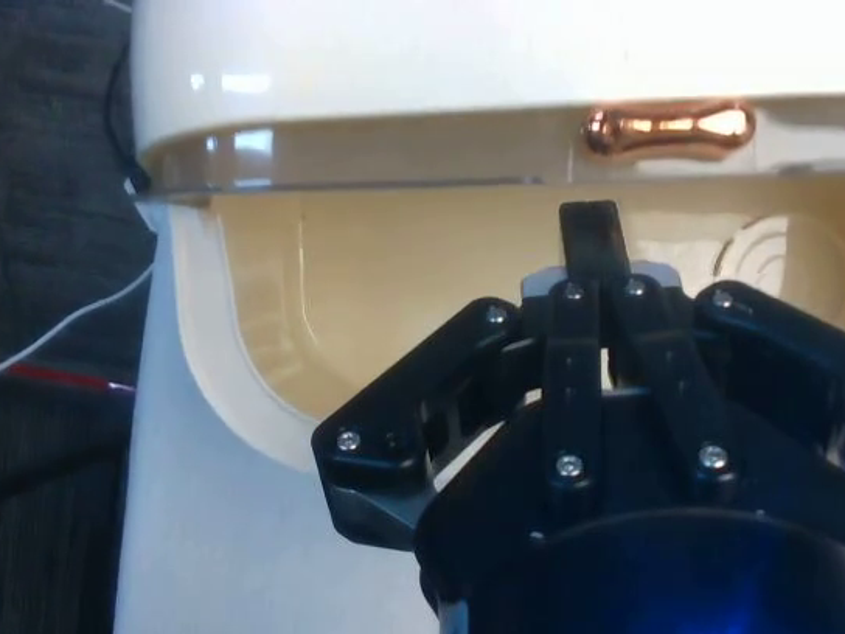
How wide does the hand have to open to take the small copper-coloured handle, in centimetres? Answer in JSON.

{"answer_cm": 1.3}

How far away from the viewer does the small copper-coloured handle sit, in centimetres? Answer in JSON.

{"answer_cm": 24.2}

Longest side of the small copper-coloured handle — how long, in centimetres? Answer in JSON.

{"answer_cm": 4.3}

